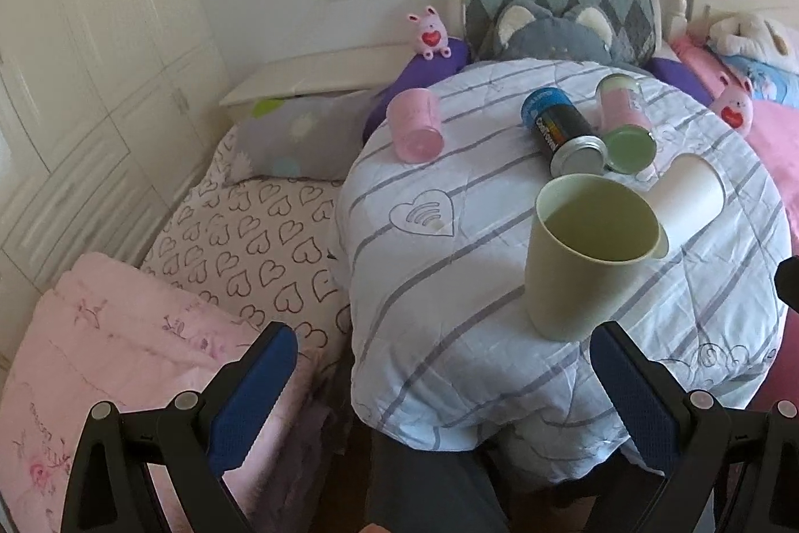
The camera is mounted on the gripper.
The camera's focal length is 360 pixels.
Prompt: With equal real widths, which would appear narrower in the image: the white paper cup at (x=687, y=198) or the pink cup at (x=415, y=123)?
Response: the pink cup

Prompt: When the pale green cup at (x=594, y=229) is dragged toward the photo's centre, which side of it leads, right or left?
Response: left

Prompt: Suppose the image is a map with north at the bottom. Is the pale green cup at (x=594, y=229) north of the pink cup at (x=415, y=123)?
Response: yes

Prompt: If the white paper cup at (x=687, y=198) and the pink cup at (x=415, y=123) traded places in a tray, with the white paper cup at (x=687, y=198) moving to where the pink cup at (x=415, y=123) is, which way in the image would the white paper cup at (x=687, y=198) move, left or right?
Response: left

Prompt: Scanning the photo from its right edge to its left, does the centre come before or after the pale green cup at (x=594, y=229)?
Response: after

